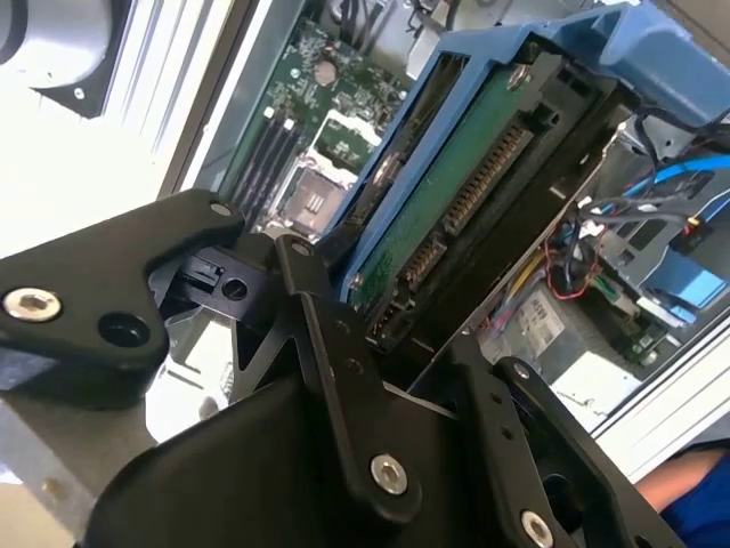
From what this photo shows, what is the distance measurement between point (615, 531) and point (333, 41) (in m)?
0.424

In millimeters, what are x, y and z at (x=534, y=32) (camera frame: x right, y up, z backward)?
(38, 53, -99)

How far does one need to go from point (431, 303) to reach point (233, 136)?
0.359 m

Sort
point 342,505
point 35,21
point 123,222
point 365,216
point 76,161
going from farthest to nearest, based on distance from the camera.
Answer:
point 76,161 > point 35,21 > point 365,216 > point 123,222 > point 342,505

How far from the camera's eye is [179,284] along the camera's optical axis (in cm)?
10.4

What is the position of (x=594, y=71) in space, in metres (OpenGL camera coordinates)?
(0.046, 0.040, -0.089)

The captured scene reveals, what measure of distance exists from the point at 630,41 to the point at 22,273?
104 millimetres

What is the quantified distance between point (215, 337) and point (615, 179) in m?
0.424

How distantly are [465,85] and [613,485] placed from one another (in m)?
0.101

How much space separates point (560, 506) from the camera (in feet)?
0.320

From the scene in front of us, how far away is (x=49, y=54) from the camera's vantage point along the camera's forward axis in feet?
1.272

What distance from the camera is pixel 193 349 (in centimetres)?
43.7

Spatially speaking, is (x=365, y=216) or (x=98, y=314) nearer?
(x=98, y=314)

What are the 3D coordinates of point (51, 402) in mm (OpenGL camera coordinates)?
(-44, -18, -63)

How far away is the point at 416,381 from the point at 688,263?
0.346 m

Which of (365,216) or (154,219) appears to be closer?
(154,219)

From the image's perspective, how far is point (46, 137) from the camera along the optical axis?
48.5cm

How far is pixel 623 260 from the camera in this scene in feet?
1.242

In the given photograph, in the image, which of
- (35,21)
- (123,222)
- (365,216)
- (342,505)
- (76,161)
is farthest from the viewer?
(76,161)

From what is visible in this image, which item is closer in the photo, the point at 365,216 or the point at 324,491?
the point at 324,491

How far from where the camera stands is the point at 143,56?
1.464 ft

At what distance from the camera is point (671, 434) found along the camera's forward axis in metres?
0.402

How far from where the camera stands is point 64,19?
377 millimetres
